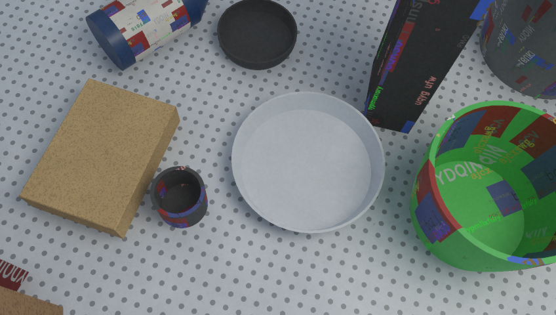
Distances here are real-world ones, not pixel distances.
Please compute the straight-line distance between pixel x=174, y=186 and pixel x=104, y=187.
Around 6.5 centimetres
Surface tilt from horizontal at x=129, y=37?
Around 50°
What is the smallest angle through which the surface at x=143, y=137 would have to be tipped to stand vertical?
Around 90°
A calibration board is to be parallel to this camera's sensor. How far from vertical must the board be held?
Around 66°
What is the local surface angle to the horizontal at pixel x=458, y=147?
Around 80°
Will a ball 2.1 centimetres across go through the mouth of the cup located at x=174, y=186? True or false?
True
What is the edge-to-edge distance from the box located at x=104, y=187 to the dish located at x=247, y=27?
Around 8.6 centimetres
